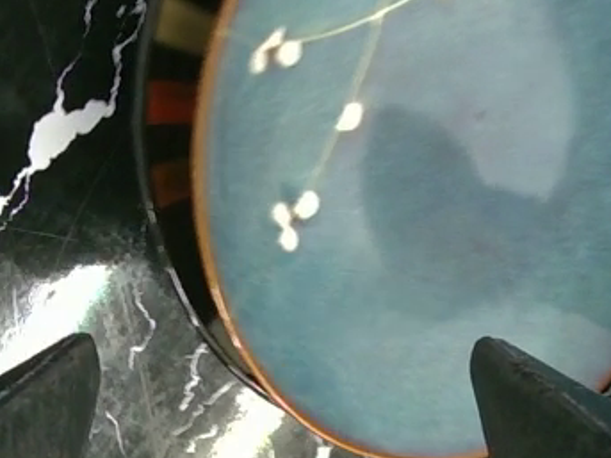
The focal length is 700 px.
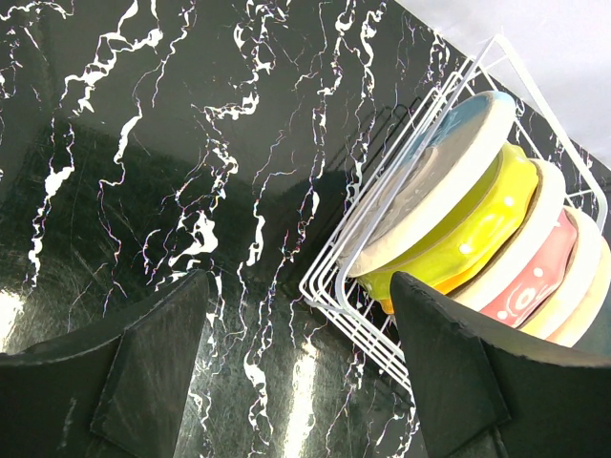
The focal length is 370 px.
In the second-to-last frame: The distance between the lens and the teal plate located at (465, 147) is 9.5 inches.
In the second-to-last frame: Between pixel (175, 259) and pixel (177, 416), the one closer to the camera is pixel (175, 259).
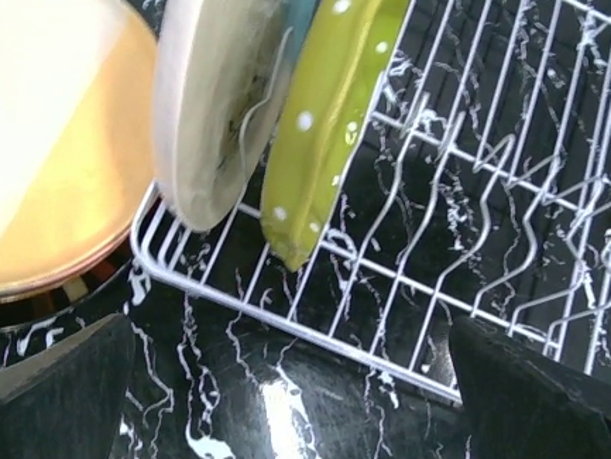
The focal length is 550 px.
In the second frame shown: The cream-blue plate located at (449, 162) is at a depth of 10.4 inches.
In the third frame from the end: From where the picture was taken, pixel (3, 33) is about 7.4 inches away.
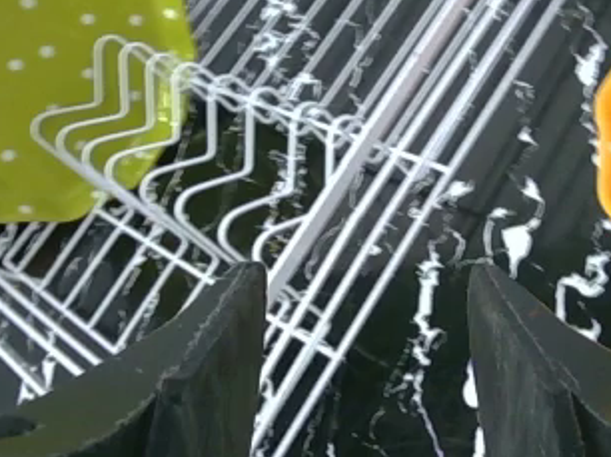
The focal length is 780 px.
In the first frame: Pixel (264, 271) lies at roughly 8.0 inches from the camera.
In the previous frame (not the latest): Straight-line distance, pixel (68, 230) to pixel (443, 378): 10.5 inches.
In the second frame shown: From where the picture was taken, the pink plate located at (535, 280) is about 11.5 inches away.
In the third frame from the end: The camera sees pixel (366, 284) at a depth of 13.4 inches.
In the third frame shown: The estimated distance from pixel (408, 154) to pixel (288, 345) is 6.9 inches.
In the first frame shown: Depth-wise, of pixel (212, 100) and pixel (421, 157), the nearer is pixel (212, 100).
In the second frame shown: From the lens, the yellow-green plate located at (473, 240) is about 10.6 inches away.
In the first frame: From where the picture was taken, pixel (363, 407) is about 8.9 inches away.
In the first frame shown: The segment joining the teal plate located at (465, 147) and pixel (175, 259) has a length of 4.3 inches.
